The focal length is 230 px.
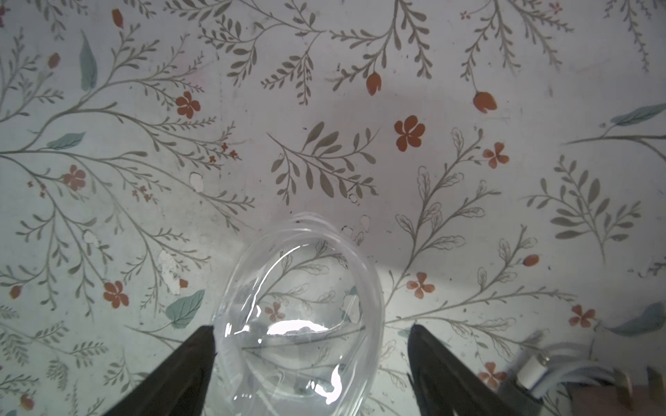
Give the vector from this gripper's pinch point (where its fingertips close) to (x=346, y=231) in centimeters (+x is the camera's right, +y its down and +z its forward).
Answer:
(1.6, -3.7, 3.4)

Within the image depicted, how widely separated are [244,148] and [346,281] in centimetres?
9.2

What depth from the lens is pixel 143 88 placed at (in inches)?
5.42

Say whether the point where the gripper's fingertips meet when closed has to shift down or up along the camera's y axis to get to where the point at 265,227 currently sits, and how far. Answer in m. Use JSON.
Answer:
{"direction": "up", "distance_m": 0.039}

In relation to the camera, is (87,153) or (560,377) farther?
(87,153)

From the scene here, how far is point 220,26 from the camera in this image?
0.129 m

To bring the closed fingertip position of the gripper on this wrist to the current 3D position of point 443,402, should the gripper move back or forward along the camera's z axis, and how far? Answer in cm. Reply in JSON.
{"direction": "back", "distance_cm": 2.4}

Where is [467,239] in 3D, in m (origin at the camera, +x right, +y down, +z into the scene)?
(0.079, 0.016, 0.122)

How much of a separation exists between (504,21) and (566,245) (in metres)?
0.107

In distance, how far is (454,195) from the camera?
121 millimetres

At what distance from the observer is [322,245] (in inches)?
5.20

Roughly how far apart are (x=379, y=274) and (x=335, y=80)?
101mm

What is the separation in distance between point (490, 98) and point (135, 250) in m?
0.218

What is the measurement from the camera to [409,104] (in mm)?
120

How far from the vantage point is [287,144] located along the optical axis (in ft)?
0.426

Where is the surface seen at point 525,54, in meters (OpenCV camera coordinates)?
(0.100, -0.068, 0.111)

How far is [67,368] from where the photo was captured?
164 mm

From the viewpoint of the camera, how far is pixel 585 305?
11.7 cm

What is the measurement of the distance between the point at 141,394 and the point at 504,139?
169 millimetres

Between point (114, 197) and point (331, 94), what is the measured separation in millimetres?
146

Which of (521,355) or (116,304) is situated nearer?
(521,355)

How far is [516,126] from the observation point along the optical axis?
114 millimetres

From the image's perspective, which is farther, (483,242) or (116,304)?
(116,304)

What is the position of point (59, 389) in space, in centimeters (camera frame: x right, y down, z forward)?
(-18.5, 12.5, 16.7)

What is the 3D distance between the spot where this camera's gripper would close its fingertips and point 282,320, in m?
0.051
